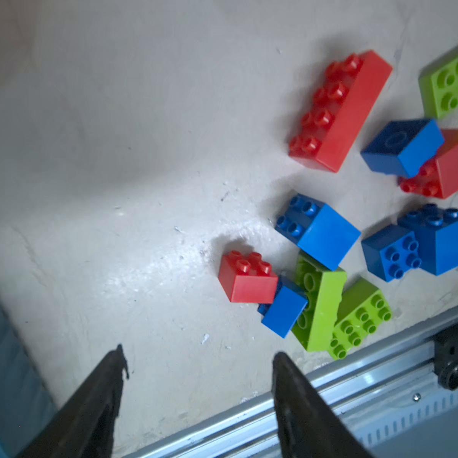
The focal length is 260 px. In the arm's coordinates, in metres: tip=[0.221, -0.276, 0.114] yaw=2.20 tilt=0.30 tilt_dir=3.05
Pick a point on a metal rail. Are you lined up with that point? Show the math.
Metal rail: at (362, 380)
Where the gripper would land: (175, 263)
Offset right in the image ≈ 0.190 m
Offset up in the image ≈ -0.141 m
Image right, in the arm's axes = (cos(yaw), sin(yaw)) = (cos(2.20), sin(2.20)) = (-0.589, 0.808)
Image up, in the arm's axes = (-sin(yaw), cos(yaw)) = (-0.808, -0.589)
Move = offset right * image right + offset up * image up = 0.190 * (-0.589, 0.808) + (-0.141) * (-0.808, -0.589) = (0.002, 0.237) m
Goal = tip + move = (0.221, -0.276) + (0.002, 0.237) = (0.223, -0.039) m
Distance to move = sqrt(0.002^2 + 0.237^2) = 0.237 m
Lined up (within 0.02 m)? 0.237 >= 0.02, so no
